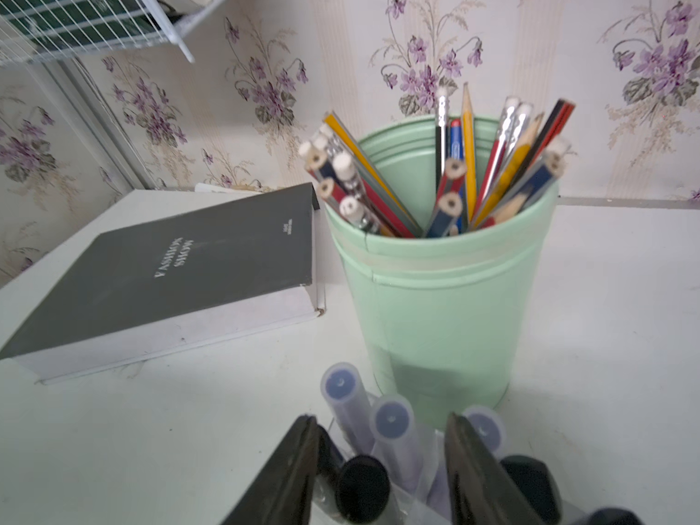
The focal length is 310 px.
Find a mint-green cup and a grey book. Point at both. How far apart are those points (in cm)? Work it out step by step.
Mint-green cup: at (438, 293), depth ~ 11.8 cm
Grey book: at (193, 279), depth ~ 28.7 cm
Difference in the image plane ~ 19.4 cm
Depth difference = 28.7 - 11.8 = 16.9 cm
Total distance = sqrt(difference in the image plane**2 + depth difference**2) = sqrt(19.4**2 + 16.9**2) = 25.7 cm
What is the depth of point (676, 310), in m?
0.24
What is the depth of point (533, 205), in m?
0.11
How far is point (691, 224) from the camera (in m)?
0.30
